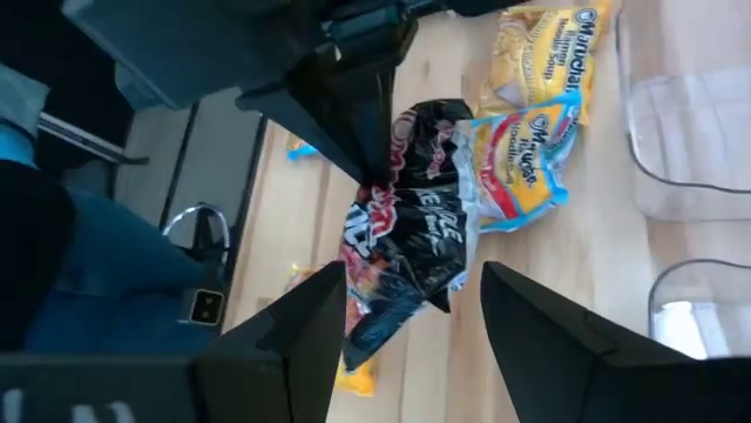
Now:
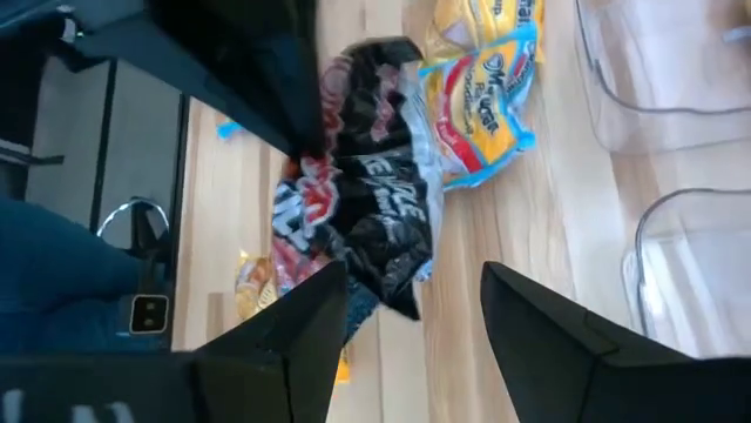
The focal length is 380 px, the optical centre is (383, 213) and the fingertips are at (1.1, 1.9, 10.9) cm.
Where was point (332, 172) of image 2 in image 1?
[394, 199]
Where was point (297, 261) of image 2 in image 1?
[359, 265]
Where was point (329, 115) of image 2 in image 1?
[395, 156]
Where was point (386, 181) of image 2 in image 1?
[435, 210]
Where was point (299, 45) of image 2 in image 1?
[381, 107]
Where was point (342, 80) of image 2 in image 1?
[407, 129]
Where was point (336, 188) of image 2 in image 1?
[395, 211]
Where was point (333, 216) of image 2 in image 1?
[392, 232]
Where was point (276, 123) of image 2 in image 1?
[355, 160]
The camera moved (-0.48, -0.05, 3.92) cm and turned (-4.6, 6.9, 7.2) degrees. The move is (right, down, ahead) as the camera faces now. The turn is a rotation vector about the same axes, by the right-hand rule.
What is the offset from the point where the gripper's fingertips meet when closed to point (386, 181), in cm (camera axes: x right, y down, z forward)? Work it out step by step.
Match in image 1: (435, 210)
Lens distortion: small
Without the rotation = (435, 210) rotated by (4.6, -6.9, -7.2) degrees = (386, 176)
Disparity in y = 176 - 181 = -5 px, too small to triangulate
Depth ≈ 13.6 cm
Right of the camera = (x - centre x) × depth / focal length = (386 - 383) × 13.6 / 380 = 0.1 cm
Down from the camera = (y - centre y) × depth / focal length = (181 - 213) × 13.6 / 380 = -1.1 cm
Offset = (right, down, depth) - fingertips = (0.1, -1.1, 13.6) - (1.1, 1.9, 10.9) = (-1.0, -3.0, 2.7) cm
Between the fingers? no
